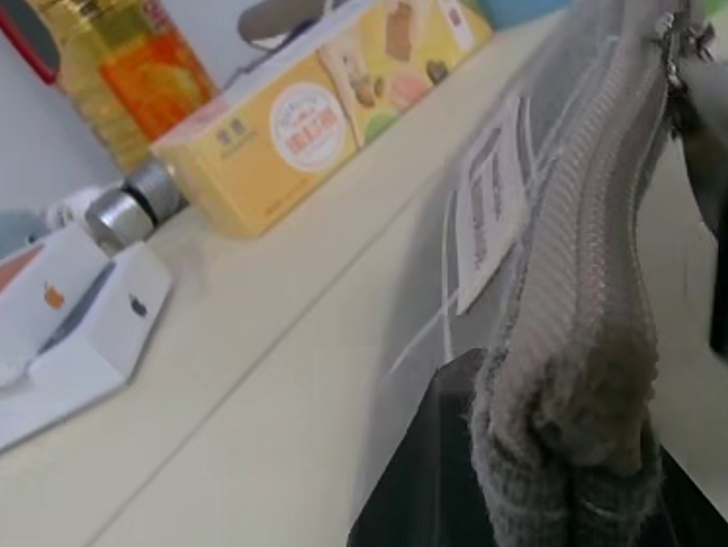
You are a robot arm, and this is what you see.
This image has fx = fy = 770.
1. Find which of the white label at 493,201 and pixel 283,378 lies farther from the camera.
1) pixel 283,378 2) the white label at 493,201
1
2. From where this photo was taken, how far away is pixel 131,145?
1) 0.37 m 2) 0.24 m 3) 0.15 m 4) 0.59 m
4
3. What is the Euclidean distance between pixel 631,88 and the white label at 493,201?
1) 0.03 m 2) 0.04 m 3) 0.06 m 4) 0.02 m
3
